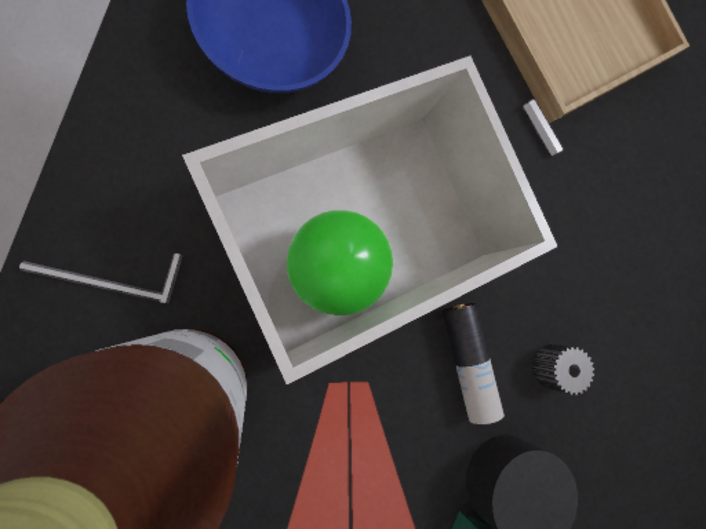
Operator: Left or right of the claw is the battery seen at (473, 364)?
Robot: Right.
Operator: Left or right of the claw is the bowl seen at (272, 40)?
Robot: Left.
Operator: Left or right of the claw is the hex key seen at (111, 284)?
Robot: Left.
